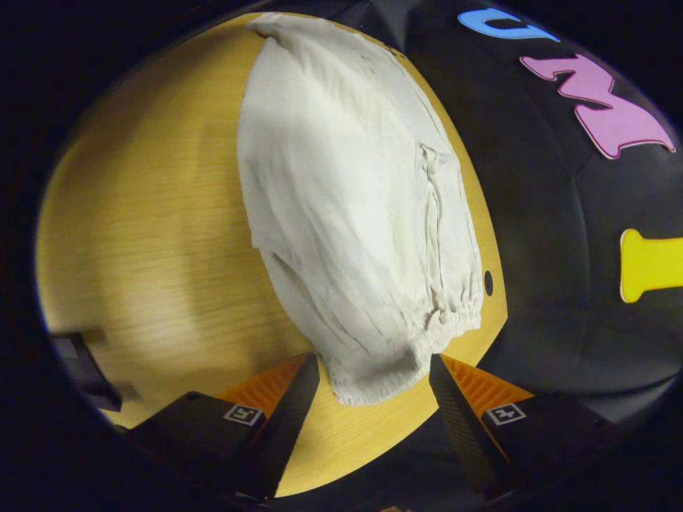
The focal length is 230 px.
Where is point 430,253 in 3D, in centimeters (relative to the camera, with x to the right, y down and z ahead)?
(11.0, -0.4, 26.6)

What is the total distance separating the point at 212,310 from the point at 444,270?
0.870 feet

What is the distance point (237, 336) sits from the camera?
0.13 metres

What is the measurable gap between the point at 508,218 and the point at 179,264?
656 millimetres

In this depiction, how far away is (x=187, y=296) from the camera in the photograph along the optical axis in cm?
11.7

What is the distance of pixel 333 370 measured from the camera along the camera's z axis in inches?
6.20

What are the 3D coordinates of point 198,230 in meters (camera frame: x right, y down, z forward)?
(-0.095, -0.019, 0.129)

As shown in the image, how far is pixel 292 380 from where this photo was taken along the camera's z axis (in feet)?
0.35

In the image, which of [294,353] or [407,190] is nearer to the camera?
[294,353]

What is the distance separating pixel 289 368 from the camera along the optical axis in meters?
0.12

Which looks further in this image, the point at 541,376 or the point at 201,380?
the point at 541,376

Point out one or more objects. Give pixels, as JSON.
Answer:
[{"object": "trousers", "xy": [343, 191]}]

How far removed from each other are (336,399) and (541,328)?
588mm

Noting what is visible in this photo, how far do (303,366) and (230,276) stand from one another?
0.08m

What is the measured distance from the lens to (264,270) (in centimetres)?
15.4

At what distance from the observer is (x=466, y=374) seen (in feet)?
0.32

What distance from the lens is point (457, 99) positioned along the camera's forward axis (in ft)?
1.56

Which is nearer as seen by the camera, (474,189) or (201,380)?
(201,380)
